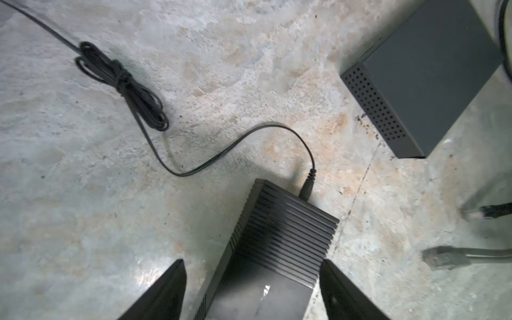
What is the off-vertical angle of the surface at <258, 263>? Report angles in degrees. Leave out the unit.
87
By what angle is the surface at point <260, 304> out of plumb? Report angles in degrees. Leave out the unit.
89
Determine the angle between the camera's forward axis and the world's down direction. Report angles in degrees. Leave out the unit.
14
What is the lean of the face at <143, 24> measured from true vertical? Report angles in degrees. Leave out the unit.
90
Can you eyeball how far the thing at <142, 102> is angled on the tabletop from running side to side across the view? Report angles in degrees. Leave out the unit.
39
